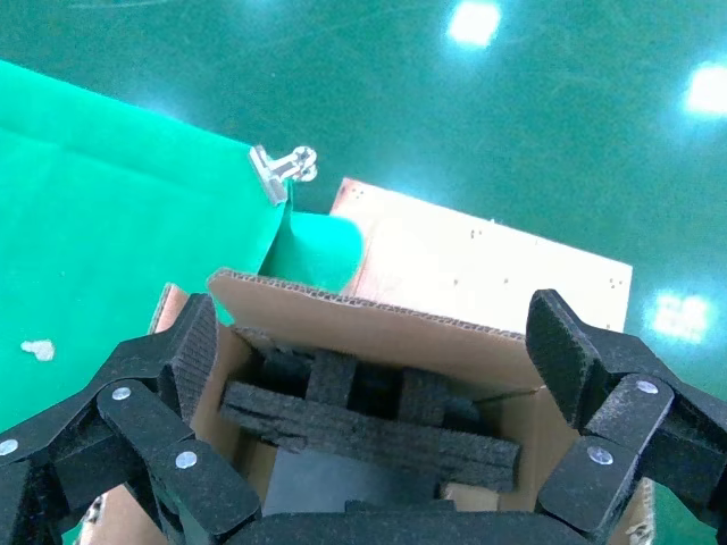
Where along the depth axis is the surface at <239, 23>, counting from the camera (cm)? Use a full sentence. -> The surface at <239, 23> is at a depth of 50.8 cm.
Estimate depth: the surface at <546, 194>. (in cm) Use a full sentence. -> The camera is separated from the surface at <546, 194> by 48.1 cm.
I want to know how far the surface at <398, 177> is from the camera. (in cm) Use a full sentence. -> The surface at <398, 177> is at a depth of 47.9 cm.
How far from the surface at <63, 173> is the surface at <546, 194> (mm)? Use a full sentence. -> The actual distance between the surface at <546, 194> and the surface at <63, 173> is close to 468 mm.
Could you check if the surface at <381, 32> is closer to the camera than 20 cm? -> No.
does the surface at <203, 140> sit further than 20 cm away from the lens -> Yes.
